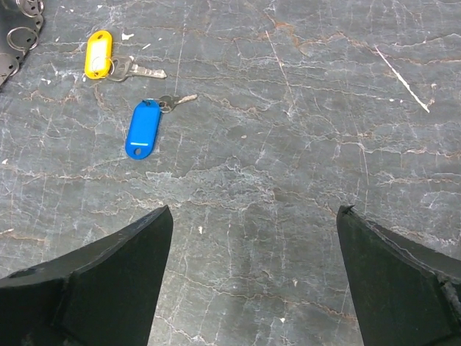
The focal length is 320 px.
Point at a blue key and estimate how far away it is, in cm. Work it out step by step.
Location: (147, 112)
Endpoints: (136, 159), (151, 100)
Apparent span = √((151 − 136)² + (159 − 100)²) = 61 px
Physical span ≈ 4.8 cm
Distance from the camera = focal length × physical span ÷ apparent span = 320 × 4.8 ÷ 61 = 25.2 cm
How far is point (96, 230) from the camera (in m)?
0.23
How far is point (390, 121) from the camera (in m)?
0.23
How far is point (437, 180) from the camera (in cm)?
21.8
